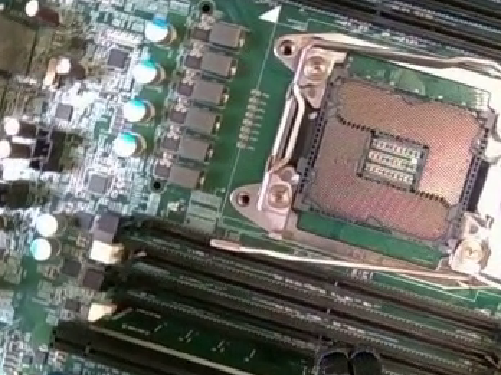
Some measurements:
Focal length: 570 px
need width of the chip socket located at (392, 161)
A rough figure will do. Around 6 centimeters
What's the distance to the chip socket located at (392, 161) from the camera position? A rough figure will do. Around 20 centimeters
